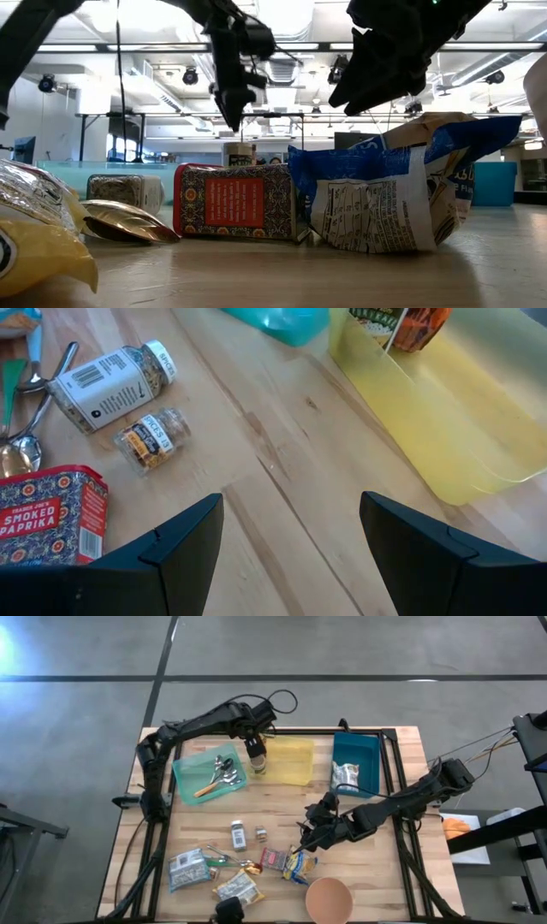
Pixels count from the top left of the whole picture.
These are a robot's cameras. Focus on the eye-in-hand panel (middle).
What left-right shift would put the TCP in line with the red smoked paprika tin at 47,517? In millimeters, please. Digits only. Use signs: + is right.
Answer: -157
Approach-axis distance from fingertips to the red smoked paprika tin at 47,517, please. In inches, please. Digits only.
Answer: 2.3
